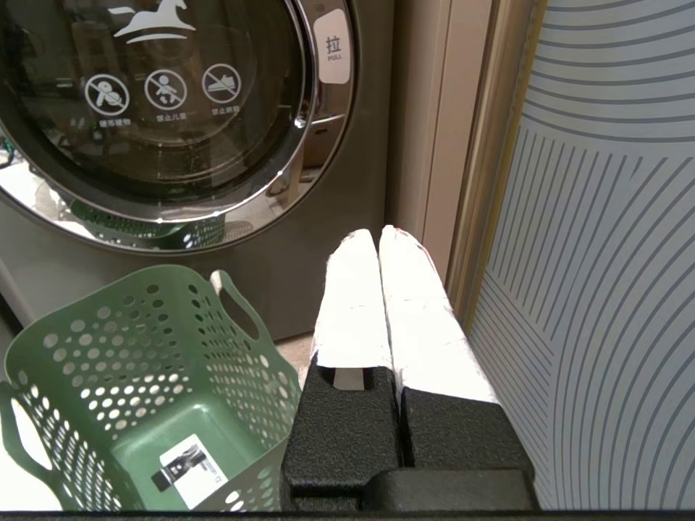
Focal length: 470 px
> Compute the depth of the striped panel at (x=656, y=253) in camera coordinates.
around 31 centimeters
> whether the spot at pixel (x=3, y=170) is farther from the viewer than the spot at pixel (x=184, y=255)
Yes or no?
no
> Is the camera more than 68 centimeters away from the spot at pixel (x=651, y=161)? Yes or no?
no
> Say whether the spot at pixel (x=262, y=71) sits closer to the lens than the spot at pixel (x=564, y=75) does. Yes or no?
no
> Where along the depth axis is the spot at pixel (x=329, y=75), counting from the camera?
around 66 centimeters
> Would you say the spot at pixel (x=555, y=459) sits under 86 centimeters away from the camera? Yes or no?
yes
